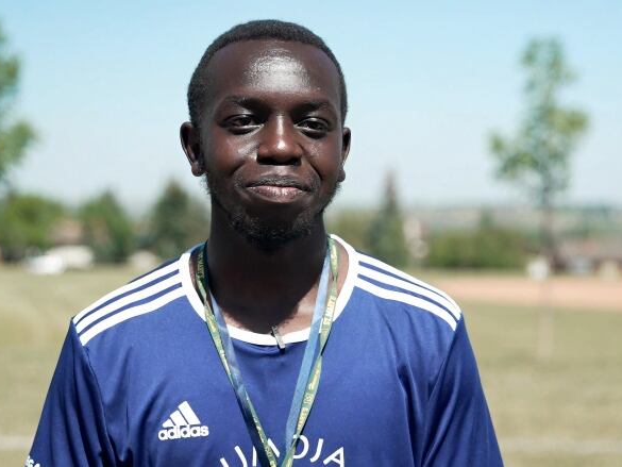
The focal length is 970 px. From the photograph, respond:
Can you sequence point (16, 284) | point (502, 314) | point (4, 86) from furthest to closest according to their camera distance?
point (16, 284)
point (502, 314)
point (4, 86)

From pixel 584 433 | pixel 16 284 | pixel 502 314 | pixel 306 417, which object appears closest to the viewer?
pixel 306 417

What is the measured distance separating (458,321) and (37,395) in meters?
12.4

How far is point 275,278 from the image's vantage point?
8.55 feet

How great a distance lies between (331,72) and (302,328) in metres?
0.68

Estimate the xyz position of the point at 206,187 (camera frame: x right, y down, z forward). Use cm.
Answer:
(-28, -12, 261)

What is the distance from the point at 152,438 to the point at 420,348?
0.72m

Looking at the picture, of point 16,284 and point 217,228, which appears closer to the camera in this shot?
point 217,228

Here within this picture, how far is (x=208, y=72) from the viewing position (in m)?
2.57

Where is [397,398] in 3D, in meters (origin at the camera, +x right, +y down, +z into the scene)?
(0.22, 0.42, 2.47)

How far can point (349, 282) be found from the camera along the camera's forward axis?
2.65 metres

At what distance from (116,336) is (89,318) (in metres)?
0.11

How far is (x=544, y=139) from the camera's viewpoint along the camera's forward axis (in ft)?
65.8

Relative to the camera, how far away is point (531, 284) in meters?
66.8

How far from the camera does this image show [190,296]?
8.65 feet

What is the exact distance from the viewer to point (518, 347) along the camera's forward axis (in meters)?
25.6

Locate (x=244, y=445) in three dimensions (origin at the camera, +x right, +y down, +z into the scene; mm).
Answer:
(-169, 533, 2441)

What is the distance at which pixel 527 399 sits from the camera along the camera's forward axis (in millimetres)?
14442

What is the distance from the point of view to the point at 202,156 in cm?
262

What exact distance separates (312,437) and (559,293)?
58.2 m

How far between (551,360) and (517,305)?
2623cm

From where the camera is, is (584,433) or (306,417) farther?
(584,433)

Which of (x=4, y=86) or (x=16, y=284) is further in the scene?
(x=16, y=284)
